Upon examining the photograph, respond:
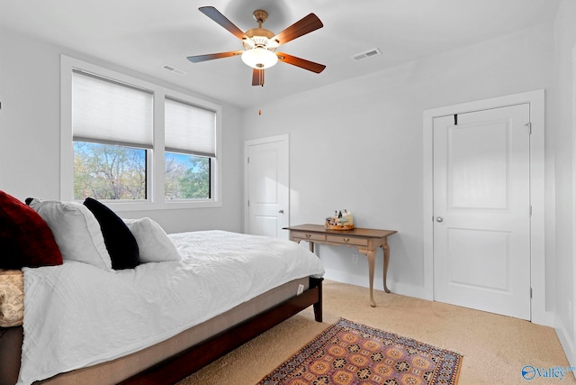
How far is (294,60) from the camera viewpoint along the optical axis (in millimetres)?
2559

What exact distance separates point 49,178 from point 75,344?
247 cm

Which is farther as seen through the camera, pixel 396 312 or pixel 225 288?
pixel 396 312

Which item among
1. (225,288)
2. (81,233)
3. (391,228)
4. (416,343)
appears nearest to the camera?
(81,233)

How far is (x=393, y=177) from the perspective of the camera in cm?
362

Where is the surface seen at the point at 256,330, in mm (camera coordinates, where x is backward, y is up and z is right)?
(-2127, -974, -220)

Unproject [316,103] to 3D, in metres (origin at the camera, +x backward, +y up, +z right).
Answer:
(-4.31, 1.28, 0.41)

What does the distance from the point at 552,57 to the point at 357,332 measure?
299cm

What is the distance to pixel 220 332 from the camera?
6.23 ft

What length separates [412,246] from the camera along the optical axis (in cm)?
347

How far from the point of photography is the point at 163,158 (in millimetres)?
4039

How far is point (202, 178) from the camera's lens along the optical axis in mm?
4719

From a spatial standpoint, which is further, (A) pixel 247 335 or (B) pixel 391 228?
(B) pixel 391 228

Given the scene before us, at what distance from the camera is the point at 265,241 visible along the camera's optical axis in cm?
270

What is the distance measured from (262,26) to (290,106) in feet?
6.25

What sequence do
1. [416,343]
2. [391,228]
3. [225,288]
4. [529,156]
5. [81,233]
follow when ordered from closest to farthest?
1. [81,233]
2. [225,288]
3. [416,343]
4. [529,156]
5. [391,228]

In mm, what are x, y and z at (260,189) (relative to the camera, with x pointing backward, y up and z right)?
(-4961, 45, -453)

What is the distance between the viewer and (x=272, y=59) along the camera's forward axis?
244 centimetres

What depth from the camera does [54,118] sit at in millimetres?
3080

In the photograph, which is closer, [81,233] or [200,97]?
[81,233]

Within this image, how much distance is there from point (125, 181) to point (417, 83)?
12.1ft

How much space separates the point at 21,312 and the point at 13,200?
543 mm

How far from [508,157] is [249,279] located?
268 cm
